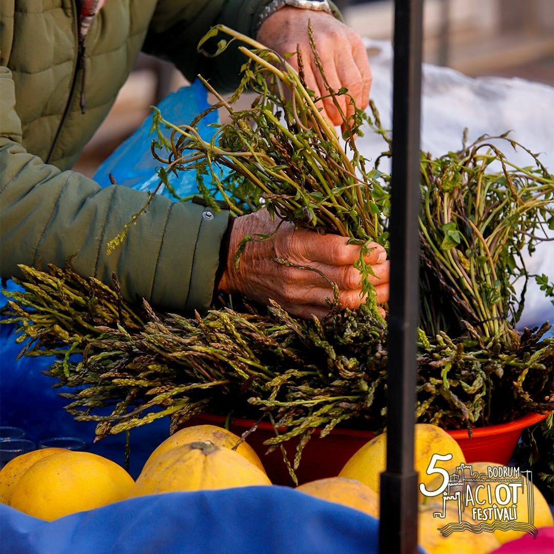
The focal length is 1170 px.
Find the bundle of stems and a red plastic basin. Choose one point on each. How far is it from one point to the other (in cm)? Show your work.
Bundle of stems: pixel (281, 154), depth ≈ 86.4 cm
Red plastic basin: pixel (353, 441), depth ≈ 81.5 cm
Offset across the image ≈ 21.1 cm
Depth offset = 86.4 − 81.5 = 4.9 cm
Total distance = √(offset across the image² + depth offset²) = √(21.1² + 4.9²) = 21.7 cm
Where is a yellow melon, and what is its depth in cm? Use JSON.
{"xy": [198, 471], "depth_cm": 71.5}
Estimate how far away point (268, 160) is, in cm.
86.4
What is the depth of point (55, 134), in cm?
126.2
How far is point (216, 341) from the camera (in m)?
0.829
